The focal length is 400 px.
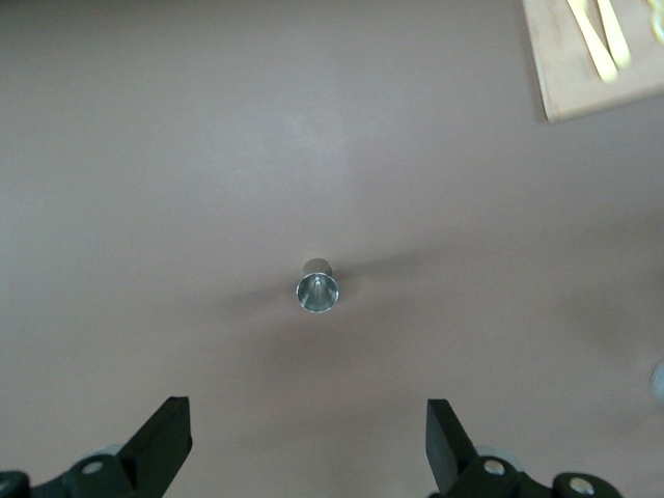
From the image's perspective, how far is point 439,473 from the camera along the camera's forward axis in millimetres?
142

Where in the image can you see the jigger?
[316,289]

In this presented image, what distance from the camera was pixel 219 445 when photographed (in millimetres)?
608

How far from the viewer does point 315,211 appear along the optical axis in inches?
22.03

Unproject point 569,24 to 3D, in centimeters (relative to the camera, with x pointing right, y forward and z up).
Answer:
(30.7, 52.5, 30.2)

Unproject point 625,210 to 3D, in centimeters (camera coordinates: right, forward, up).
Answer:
(42.5, 58.5, 6.4)

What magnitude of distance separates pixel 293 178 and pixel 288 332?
220 millimetres

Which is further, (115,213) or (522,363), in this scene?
(522,363)

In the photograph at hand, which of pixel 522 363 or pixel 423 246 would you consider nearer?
pixel 423 246

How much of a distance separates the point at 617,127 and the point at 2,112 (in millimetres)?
831

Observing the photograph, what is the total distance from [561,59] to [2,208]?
0.775 metres

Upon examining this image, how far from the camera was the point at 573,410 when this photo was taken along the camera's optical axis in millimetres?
635

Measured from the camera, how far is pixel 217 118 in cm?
53.2

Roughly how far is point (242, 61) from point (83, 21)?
20.2cm

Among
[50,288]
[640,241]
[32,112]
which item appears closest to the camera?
[32,112]

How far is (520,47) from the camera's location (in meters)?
0.539

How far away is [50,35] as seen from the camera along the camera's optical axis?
1.653 feet

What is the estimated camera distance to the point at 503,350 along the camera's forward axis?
24.04 inches
